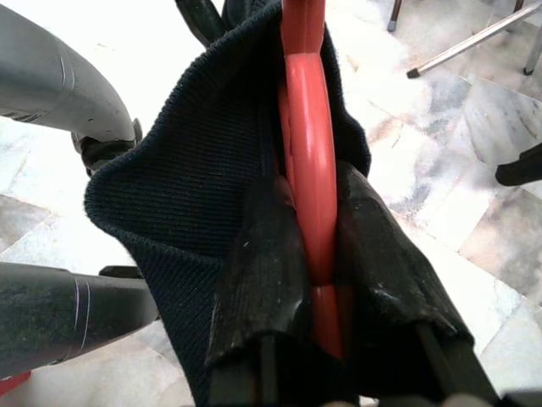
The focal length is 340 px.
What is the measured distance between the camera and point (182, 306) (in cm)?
8.7

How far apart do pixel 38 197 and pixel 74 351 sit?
0.65 m

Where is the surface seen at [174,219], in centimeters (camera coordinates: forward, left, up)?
(9.2, 2.6, -0.5)

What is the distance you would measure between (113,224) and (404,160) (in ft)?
3.30

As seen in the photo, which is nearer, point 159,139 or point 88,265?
point 159,139

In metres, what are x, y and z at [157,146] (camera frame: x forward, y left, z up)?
(0.087, 0.029, 0.013)

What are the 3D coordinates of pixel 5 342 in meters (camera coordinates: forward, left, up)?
(0.246, 0.192, -0.104)

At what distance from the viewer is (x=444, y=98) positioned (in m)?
1.07

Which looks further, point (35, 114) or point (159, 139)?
point (35, 114)

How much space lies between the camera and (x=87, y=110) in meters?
0.37

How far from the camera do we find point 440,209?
96.8 cm

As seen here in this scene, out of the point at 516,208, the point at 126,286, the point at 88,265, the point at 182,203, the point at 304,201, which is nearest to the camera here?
the point at 304,201

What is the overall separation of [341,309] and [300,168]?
0.03 metres

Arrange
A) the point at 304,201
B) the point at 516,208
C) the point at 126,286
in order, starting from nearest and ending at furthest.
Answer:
the point at 304,201 → the point at 126,286 → the point at 516,208

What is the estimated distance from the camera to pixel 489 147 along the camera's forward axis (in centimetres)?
104.7

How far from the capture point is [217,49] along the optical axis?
8.0 centimetres

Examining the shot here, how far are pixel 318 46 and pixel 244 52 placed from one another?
0.062ft

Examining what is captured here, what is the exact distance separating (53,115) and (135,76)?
25.79 inches

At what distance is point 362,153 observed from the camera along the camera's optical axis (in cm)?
11.1

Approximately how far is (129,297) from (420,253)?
1.286ft

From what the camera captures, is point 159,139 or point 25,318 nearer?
point 159,139

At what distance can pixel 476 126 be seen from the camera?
3.475ft

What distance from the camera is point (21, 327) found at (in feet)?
0.84
